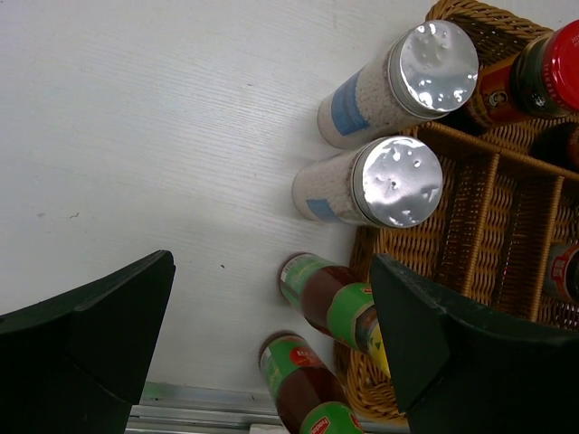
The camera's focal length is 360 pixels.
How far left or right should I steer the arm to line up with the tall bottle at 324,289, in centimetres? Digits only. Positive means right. 3.4
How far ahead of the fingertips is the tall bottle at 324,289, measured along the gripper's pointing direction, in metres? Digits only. 0.038
